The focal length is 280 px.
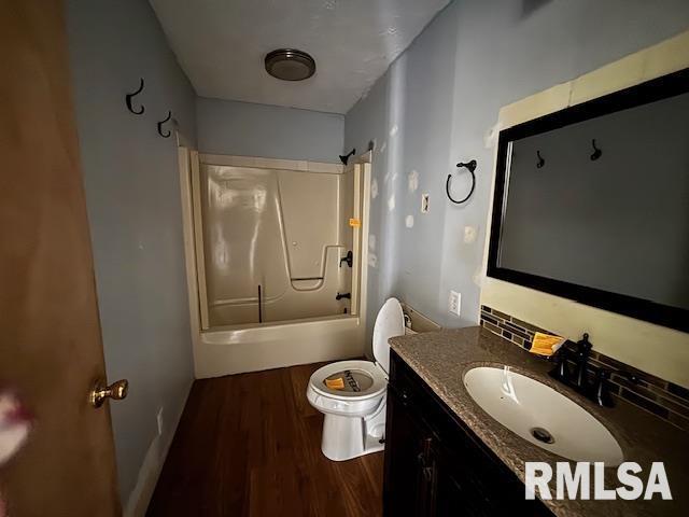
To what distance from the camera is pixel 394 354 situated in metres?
1.12

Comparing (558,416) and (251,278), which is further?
(251,278)

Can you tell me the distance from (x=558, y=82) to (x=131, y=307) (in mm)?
1830

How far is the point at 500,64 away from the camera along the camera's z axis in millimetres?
1139

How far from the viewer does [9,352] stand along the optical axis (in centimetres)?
42

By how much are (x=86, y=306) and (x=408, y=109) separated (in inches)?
74.1

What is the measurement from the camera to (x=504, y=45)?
1.12m

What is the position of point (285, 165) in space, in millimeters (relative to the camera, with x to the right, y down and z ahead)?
(-603, -957, 2857)

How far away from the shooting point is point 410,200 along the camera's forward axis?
1810mm

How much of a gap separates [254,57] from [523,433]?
2.48 meters

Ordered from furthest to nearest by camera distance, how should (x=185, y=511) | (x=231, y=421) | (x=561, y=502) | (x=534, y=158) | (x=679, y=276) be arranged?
(x=231, y=421) → (x=185, y=511) → (x=534, y=158) → (x=679, y=276) → (x=561, y=502)

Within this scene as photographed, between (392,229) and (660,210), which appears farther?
(392,229)

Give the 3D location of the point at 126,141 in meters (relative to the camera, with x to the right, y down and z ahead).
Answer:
(-0.92, -0.49, 1.17)

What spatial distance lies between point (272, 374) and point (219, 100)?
255cm

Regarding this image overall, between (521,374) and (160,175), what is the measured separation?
1974 mm

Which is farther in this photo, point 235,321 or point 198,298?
point 235,321

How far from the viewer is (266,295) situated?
3092mm

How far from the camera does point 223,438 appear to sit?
1.71 metres

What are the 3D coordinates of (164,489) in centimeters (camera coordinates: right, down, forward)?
(-90, 116, 139)

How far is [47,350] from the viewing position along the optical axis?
51 cm

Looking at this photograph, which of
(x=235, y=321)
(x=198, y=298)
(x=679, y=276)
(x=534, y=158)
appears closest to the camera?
(x=679, y=276)

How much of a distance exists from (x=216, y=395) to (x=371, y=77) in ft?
8.89

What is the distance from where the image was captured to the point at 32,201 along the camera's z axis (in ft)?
1.56
